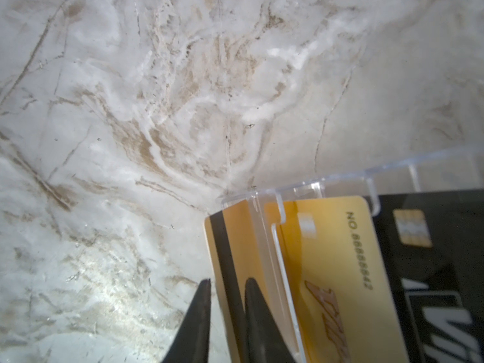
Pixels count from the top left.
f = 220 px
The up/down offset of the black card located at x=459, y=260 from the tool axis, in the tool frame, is 40 mm up.
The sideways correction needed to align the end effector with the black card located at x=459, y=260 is 64 mm to the right.
